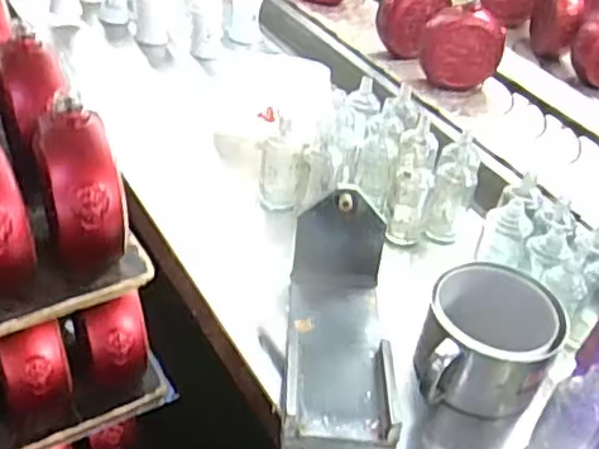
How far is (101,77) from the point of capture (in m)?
1.273

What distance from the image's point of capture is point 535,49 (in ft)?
4.720

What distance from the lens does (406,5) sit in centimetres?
128.2

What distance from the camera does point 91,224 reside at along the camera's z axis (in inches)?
22.83

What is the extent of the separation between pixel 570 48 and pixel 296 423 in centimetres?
102.2

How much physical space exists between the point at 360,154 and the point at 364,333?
0.935 ft

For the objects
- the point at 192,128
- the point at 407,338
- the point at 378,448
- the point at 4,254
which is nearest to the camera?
the point at 4,254

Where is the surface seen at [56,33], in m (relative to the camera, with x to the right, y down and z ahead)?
(-0.456, -0.358, 1.361)

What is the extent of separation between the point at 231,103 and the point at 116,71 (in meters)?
0.268

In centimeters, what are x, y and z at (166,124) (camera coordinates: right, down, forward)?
(-21.5, -16.1, 116.9)

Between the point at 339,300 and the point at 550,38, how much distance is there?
861mm

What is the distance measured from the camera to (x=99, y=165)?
592 mm

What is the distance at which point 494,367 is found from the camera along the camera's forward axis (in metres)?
0.681

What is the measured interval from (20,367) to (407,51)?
0.894 m

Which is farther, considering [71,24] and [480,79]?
[71,24]

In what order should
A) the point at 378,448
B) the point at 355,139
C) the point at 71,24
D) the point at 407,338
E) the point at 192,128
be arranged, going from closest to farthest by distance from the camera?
the point at 378,448 < the point at 407,338 < the point at 355,139 < the point at 192,128 < the point at 71,24

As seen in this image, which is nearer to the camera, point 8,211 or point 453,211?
point 8,211

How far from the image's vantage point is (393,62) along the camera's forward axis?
1319 mm

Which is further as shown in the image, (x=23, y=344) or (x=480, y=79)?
(x=480, y=79)

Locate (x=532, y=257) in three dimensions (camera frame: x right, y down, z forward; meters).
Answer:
(0.271, 0.038, 0.831)

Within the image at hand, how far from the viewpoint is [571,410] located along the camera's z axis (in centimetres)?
63.8

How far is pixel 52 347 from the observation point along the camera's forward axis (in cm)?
67.7

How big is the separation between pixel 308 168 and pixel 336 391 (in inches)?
12.92
